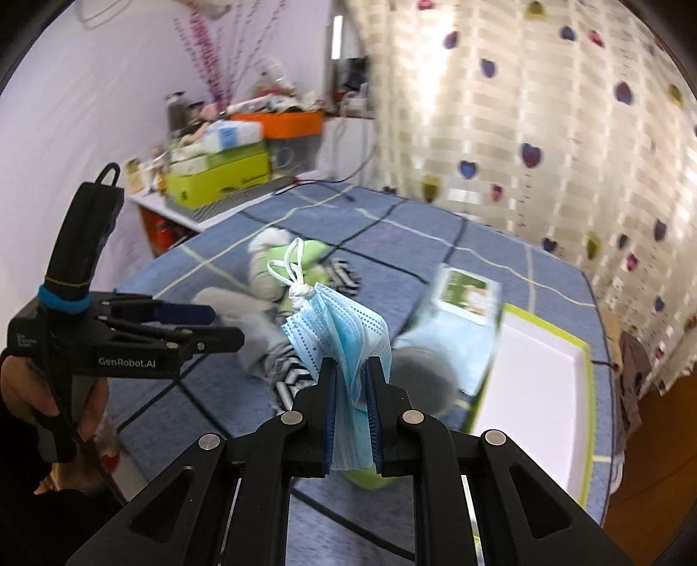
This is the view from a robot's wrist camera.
farther of the soft blue paper face mask at (343,331) and the blue checked bed at (435,244): The blue checked bed
range to the spot at (244,372): 261 mm
est. distance the soft blue paper face mask at (343,331) to the spot at (239,412): 174 mm
3D distance between the spot at (312,80) and the blue checked bed at (435,244): 697 mm
closer one (the spot at (312,80), the spot at (239,412)): The spot at (239,412)
closer to viewer the spot at (519,239) vs the spot at (490,393): The spot at (490,393)
true distance the spot at (340,267) to the spot at (519,239): 467 mm
